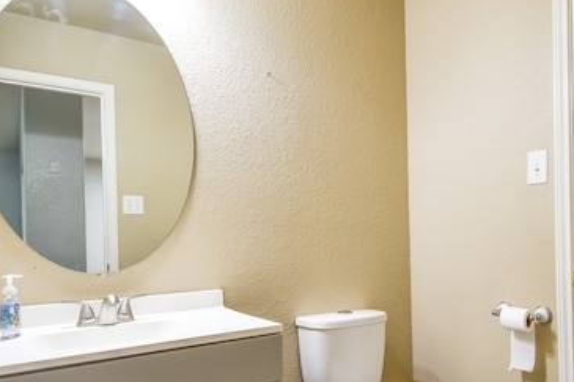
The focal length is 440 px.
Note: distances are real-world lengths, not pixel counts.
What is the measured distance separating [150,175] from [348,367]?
98cm

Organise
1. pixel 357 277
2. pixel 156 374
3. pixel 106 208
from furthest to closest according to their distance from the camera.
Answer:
pixel 357 277 > pixel 106 208 > pixel 156 374

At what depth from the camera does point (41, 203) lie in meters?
1.41

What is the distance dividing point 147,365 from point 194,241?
0.59 meters

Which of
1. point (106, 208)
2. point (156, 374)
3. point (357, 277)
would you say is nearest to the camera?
point (156, 374)

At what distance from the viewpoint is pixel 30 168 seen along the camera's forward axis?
1423mm

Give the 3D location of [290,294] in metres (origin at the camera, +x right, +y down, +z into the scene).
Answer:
(0.02, 0.41, 1.71)

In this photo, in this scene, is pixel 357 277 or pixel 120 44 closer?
pixel 120 44

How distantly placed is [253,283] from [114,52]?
895 mm

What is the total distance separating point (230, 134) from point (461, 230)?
3.30 feet

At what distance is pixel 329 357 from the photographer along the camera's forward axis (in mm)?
1571

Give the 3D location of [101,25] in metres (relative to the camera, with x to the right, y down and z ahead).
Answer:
(-0.56, -0.51, 1.56)

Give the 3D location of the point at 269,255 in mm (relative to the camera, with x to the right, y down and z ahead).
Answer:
(-57, 254, 1702)

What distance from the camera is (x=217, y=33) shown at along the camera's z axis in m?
1.72

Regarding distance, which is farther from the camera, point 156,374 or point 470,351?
point 470,351

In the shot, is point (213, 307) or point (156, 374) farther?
point (213, 307)

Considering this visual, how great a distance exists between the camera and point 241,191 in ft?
5.52

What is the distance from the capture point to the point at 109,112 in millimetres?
1550

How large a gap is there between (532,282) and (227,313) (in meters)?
1.10

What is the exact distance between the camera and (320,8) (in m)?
1.95

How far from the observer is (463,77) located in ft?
5.98

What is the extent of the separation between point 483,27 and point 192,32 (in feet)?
3.66

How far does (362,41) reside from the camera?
2031 mm
